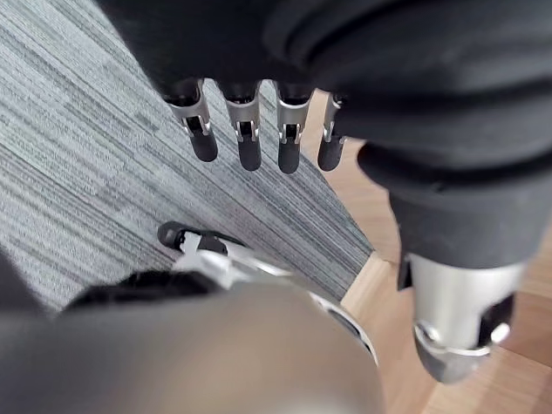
Find the depth of the point at 89,318. Measure in mm.
Answer: That's 72 mm.
Report the point-to-point distance between the point at 5,134 and the point at 224,396. Measure in mm.
Answer: Best guess: 624 mm.
Which of the point at 224,396 and the point at 135,109 is at the greater distance from the camera?
Answer: the point at 135,109
Which is nearer in depth, the point at 185,121 or the point at 95,57?
Answer: The point at 185,121 is closer to the camera.
